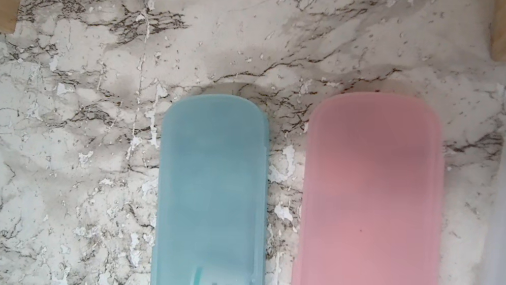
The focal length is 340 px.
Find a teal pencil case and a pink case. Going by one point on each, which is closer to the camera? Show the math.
Teal pencil case: at (209, 252), depth ≈ 21.9 cm
Pink case: at (364, 275), depth ≈ 19.2 cm
Compare the depths: 19.2 < 21.9
Closer to the camera: pink case
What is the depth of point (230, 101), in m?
0.225
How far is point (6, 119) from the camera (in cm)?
30.3
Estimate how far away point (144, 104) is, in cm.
26.3
